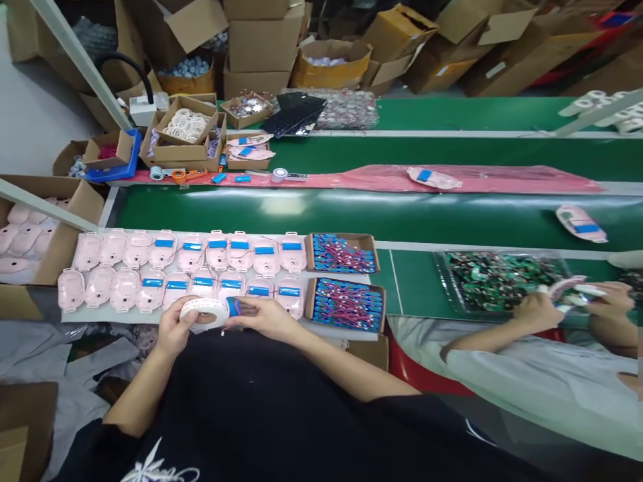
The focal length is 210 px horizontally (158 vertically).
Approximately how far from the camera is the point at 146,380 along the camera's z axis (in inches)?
9.96

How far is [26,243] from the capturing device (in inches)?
18.52

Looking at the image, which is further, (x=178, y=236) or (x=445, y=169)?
(x=445, y=169)

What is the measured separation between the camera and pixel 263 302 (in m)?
0.382

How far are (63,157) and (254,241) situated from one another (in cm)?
142.6

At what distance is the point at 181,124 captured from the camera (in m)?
0.684

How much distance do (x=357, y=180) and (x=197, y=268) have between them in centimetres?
83.5

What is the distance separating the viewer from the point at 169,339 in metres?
0.263

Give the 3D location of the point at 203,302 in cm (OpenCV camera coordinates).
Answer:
(-18.5, 14.2, 31.6)

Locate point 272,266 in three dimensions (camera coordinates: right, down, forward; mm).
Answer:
(-162, 124, 773)

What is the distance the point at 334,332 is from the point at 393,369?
2.261ft

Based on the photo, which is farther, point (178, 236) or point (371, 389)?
point (178, 236)

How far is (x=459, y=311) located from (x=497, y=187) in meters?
0.698

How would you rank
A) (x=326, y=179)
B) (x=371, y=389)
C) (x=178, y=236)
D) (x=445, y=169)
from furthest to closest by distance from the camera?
(x=445, y=169) > (x=326, y=179) > (x=178, y=236) > (x=371, y=389)

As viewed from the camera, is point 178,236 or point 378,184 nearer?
point 178,236

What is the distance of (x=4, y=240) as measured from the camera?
1.393 feet

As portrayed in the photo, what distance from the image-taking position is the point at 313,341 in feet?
1.247

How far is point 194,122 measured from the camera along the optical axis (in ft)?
2.346

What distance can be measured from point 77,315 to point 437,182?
5.228 ft

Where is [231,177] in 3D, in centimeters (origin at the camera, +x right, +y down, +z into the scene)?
(-36.0, -36.9, 86.4)

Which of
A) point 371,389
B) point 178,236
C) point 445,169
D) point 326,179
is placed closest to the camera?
point 371,389

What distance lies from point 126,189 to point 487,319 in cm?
158.4

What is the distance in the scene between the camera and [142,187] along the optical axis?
791 millimetres
